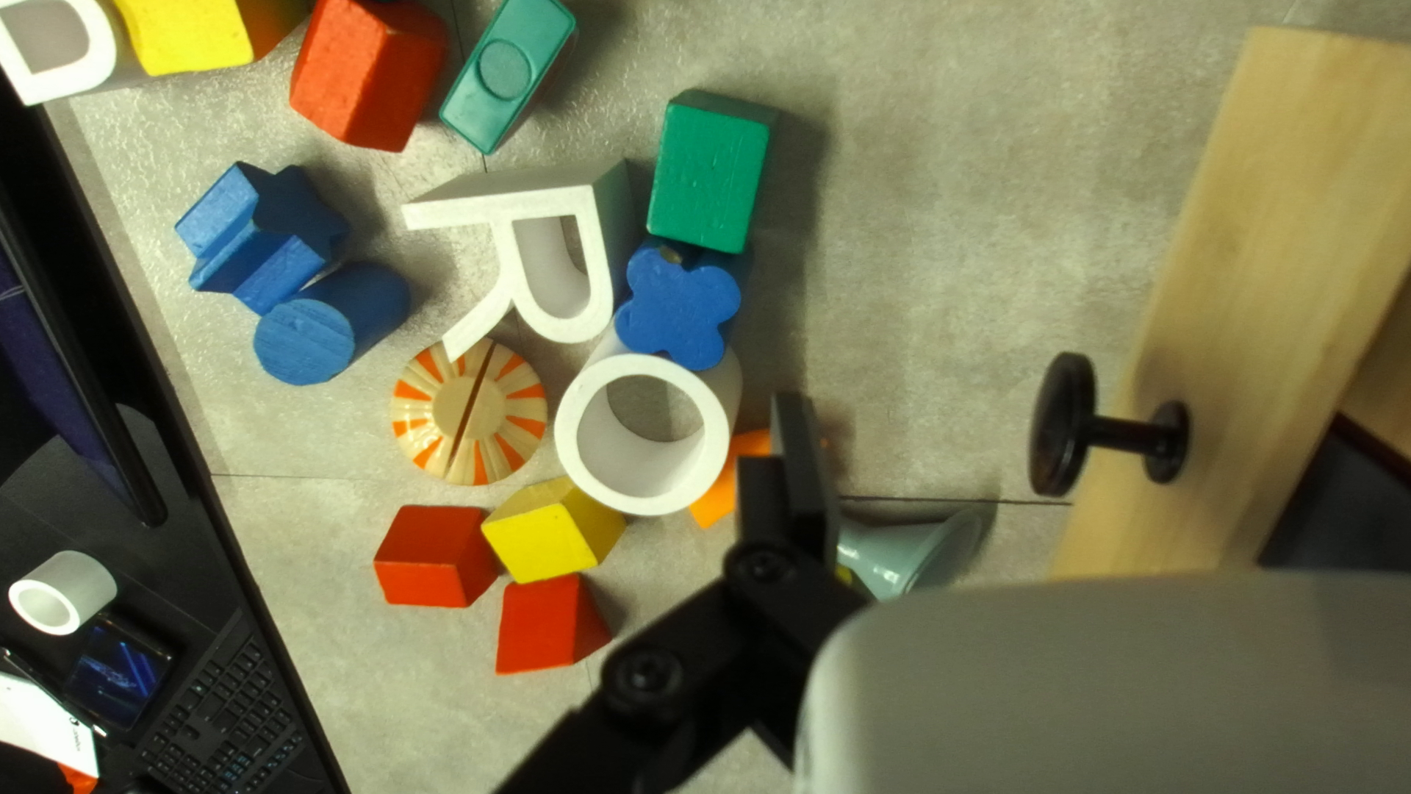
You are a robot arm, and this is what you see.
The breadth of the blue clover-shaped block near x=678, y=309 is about 34 millimetres.
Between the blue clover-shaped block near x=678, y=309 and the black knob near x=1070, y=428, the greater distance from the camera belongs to the blue clover-shaped block.
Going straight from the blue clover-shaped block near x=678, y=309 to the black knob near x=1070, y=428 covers 129 millimetres.
